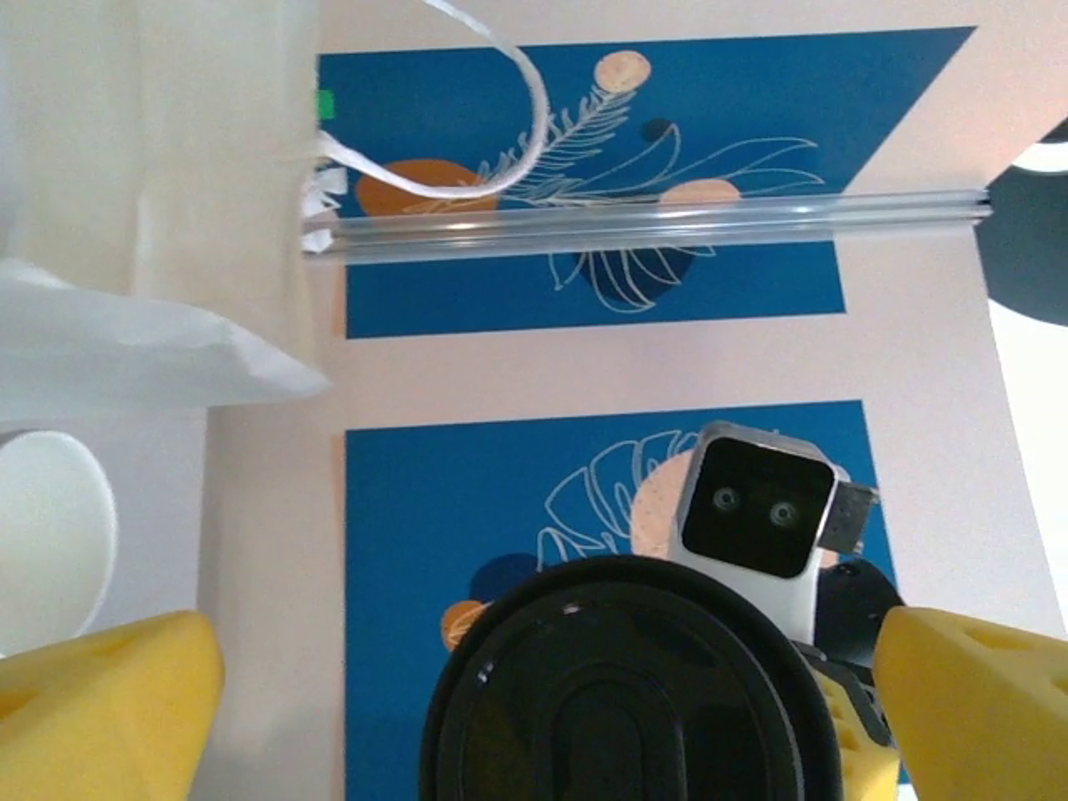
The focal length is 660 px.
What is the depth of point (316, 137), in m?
0.17
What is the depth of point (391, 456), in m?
0.75
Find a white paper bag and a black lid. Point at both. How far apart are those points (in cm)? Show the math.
White paper bag: at (157, 120), depth ≈ 17.7 cm
Black lid: at (618, 680), depth ≈ 13.7 cm
Difference across the image ≈ 18.1 cm
Depth difference = 17.7 - 13.7 = 4.0 cm
Straight-line distance = √(difference across the image² + depth difference²) = √(18.1² + 4.0²) = 18.5 cm
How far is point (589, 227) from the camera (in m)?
0.81
